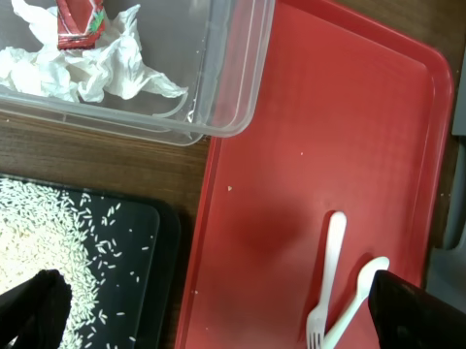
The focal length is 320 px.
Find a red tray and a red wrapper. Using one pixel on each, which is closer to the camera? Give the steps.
Red tray: at (339, 148), depth ≈ 34.8 cm
Red wrapper: at (82, 15), depth ≈ 20.6 cm
Comparison: 20.6 < 34.8
Answer: red wrapper
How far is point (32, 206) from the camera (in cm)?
24.5
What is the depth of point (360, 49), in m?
0.35
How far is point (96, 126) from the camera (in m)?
0.26
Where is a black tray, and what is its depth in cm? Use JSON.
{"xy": [147, 216], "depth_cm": 27.7}
